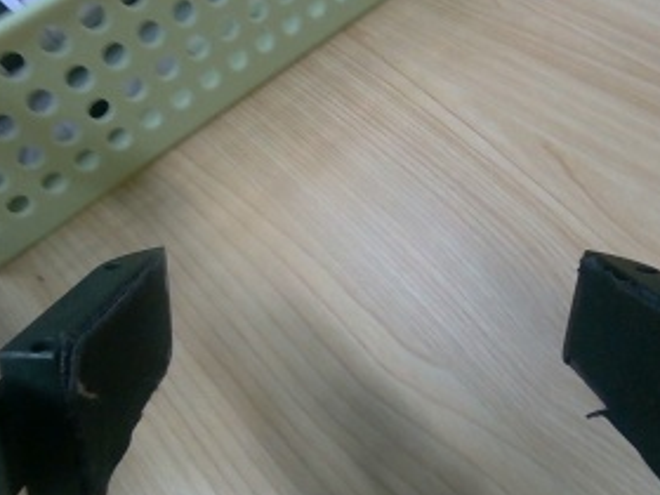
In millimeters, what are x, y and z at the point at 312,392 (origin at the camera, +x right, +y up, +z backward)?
(-6, -47, -164)

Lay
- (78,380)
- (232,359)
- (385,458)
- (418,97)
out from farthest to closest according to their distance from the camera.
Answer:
(418,97) → (232,359) → (385,458) → (78,380)

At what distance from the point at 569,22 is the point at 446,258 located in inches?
5.41

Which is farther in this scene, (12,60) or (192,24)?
(192,24)

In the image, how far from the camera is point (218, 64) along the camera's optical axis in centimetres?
21.1

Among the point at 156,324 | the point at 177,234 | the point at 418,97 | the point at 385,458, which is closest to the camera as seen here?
the point at 156,324

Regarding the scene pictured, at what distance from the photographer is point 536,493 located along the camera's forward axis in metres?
0.142

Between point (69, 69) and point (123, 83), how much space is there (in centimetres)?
1.9

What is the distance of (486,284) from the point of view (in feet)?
0.576

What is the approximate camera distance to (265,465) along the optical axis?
15.4 cm

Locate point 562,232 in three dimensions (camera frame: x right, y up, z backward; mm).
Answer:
(82, 5, -182)

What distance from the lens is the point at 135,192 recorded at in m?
0.215

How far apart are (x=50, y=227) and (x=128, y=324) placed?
15.3 cm

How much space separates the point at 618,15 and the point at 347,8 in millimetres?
123

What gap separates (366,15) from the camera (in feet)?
0.840

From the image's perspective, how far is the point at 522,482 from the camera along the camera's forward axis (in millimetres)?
144

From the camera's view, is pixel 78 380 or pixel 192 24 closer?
pixel 78 380

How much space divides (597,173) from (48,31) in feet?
0.640

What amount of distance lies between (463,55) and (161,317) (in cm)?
19.7

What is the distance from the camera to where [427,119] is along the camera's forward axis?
217 millimetres

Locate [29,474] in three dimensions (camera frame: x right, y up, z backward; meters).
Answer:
(-0.039, -0.029, -0.064)

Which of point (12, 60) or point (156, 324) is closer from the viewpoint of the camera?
point (156, 324)

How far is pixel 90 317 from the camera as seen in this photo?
2.68 inches
